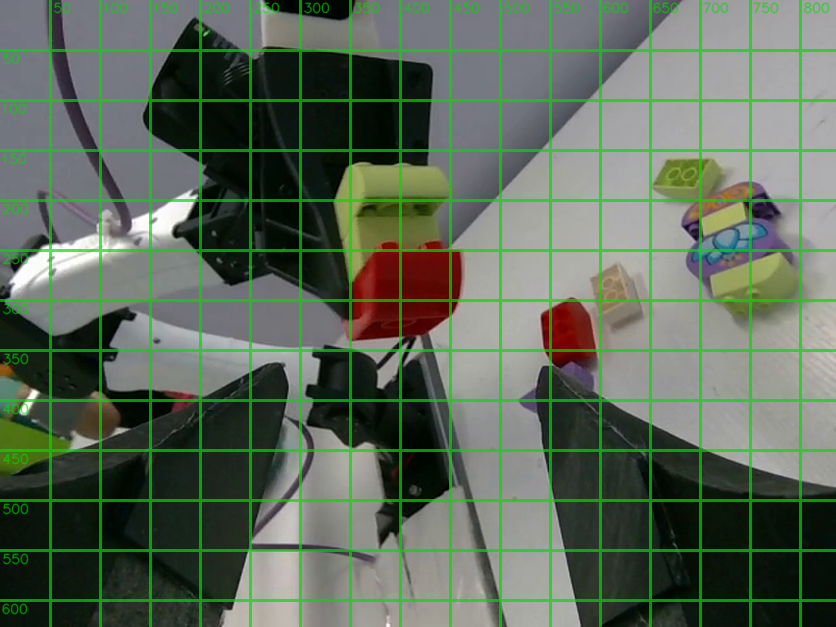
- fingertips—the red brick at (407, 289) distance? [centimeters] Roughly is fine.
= 3
